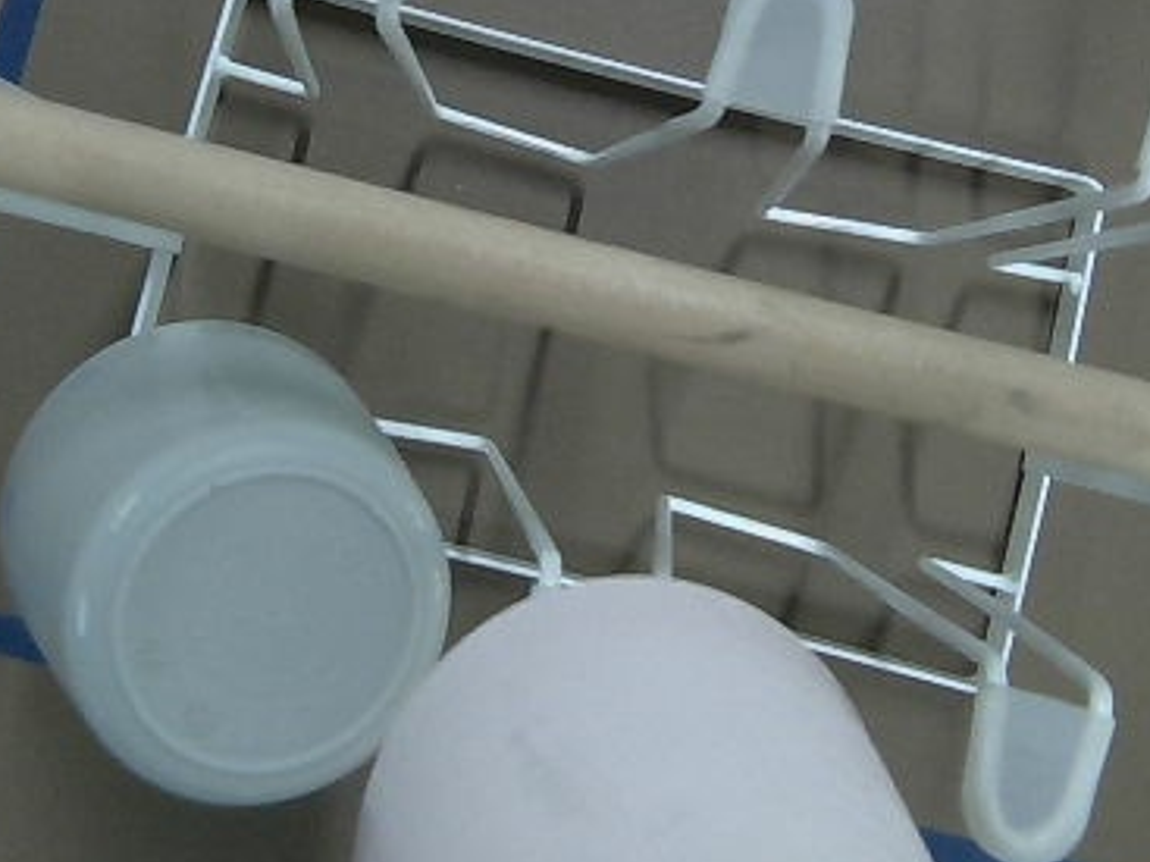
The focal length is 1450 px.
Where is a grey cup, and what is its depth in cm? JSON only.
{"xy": [236, 597], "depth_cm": 21.1}
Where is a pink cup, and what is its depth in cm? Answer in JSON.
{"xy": [659, 797], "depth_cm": 14.2}
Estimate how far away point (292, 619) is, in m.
0.211
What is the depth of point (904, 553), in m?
0.371
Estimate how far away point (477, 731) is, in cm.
15.9
